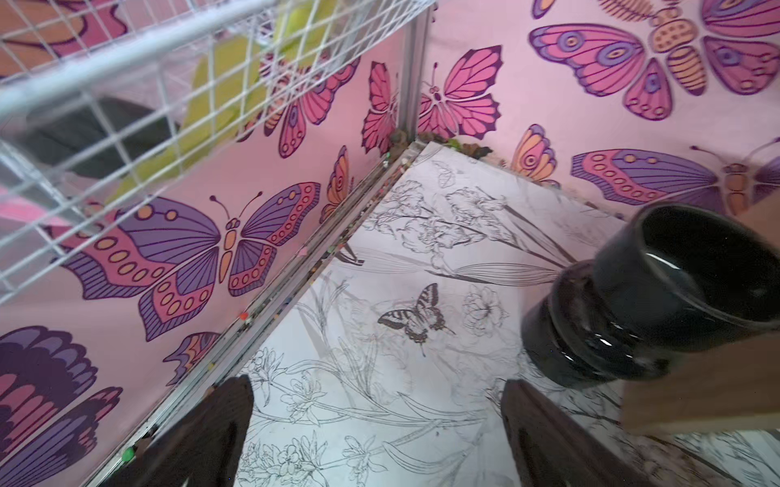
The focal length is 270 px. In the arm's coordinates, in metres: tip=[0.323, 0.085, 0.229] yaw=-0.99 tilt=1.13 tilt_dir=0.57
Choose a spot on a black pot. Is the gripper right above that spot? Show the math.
Black pot: pixel (658, 295)
Going straight down, the gripper lands at: (370, 440)
Error right in the image ≈ 0.177 m
Error up in the image ≈ 0.060 m
Image right, in the arm's axes = (cos(yaw), sin(yaw)) = (cos(-0.99), sin(-0.99)) = (0.549, -0.836)
Image up, in the arm's axes = (-sin(yaw), cos(yaw)) = (0.836, 0.549)
Move = error right × image right + error up × image up = 0.177 × (0.549, -0.836) + 0.060 × (0.836, 0.549) = (0.147, -0.115) m
New position = tip + move = (0.323, 0.085) + (0.147, -0.115) = (0.470, -0.030) m
Length of the move = √(0.147² + (-0.115)²) = 0.187 m
Lined up (within 0.02 m)? 0.187 ≥ 0.02, so no
